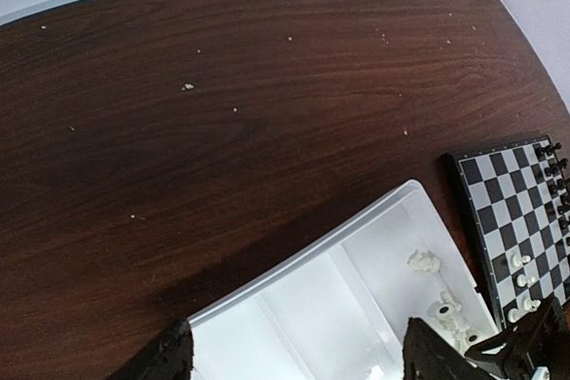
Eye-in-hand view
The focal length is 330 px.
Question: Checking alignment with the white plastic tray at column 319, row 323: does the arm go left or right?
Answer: right

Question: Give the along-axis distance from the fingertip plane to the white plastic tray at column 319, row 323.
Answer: ~12.8 centimeters

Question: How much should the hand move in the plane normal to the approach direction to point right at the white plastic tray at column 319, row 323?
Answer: right 1.8 centimeters; down 15.4 centimeters

